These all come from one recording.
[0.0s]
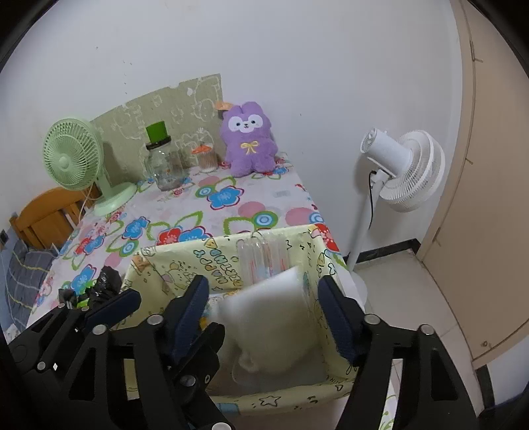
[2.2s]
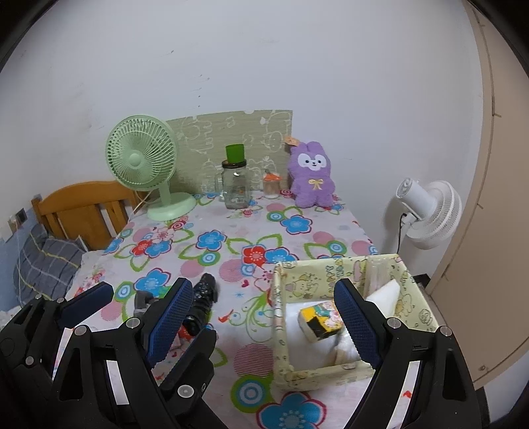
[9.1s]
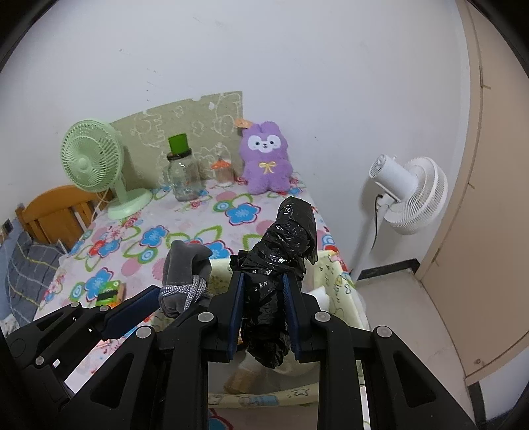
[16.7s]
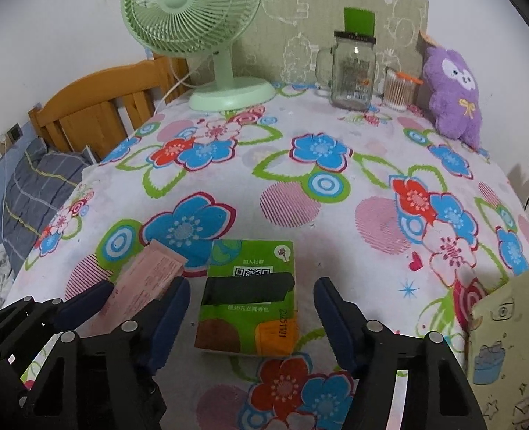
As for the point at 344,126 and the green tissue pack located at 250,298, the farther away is the point at 344,126.
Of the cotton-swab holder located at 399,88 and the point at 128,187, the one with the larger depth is the cotton-swab holder located at 399,88.
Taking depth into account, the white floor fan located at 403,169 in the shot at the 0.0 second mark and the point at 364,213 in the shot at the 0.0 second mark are 0.284 meters apart.
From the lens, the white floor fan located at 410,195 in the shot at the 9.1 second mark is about 0.520 meters away.
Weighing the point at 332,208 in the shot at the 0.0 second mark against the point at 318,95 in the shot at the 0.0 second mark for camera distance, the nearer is the point at 318,95 in the shot at the 0.0 second mark.
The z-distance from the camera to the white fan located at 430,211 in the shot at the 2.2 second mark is 0.555 meters.
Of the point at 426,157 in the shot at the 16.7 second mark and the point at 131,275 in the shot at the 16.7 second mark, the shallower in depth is the point at 131,275 in the shot at the 16.7 second mark.
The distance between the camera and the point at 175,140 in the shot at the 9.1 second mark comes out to 0.457 meters.
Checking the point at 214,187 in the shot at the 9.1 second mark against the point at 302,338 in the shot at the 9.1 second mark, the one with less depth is the point at 302,338 in the shot at the 9.1 second mark.
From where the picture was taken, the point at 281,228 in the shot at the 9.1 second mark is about 0.124 meters away.
